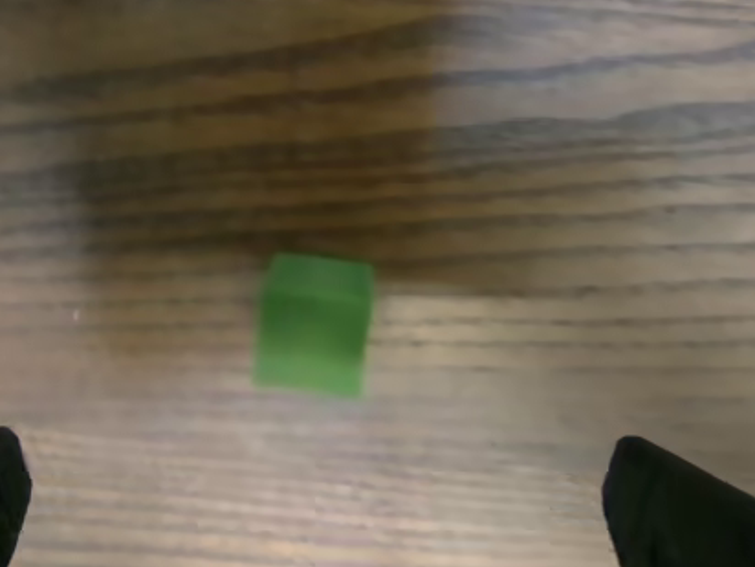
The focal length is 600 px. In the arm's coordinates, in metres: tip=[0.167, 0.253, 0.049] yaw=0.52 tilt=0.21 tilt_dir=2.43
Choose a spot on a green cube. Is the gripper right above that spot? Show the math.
Green cube: pixel (316, 325)
Where the gripper would land: (329, 353)
Gap right in the image ≈ -0.004 m
Gap up in the image ≈ 0.008 m
Image right, in the arm's axes = (cos(yaw), sin(yaw)) = (cos(0.52), sin(0.52)) = (0.868, 0.497)
Image up, in the arm's axes = (-sin(yaw), cos(yaw)) = (-0.497, 0.868)
Move = gap right × image right + gap up × image up = -0.004 × (0.868, 0.497) + 0.008 × (-0.497, 0.868) = (-0.007, 0.005) m
Target = tip + move = (0.167, 0.253) + (-0.007, 0.005) = (0.160, 0.258) m
Length of the move = √((-0.007)² + 0.005²) = 0.009 m
Lined up (within 0.02 m)? 0.009 < 0.02, so yes
